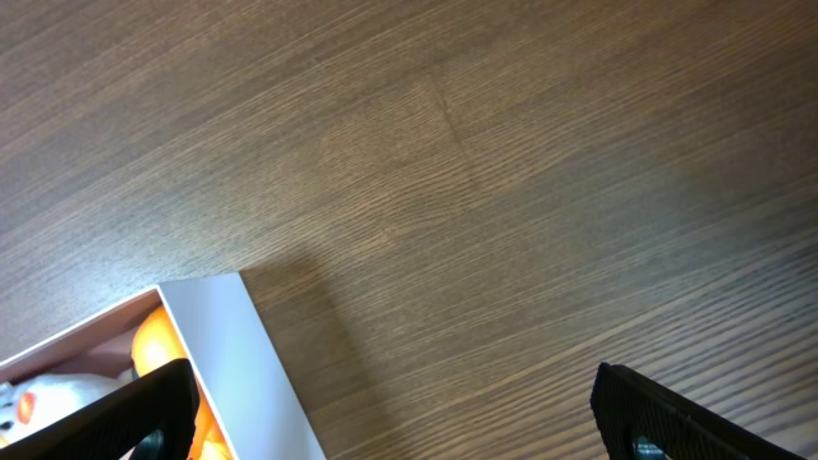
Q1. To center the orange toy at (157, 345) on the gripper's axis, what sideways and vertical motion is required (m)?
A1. left: 0.153 / down: 0.100

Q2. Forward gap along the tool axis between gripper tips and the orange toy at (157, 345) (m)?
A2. 0.128

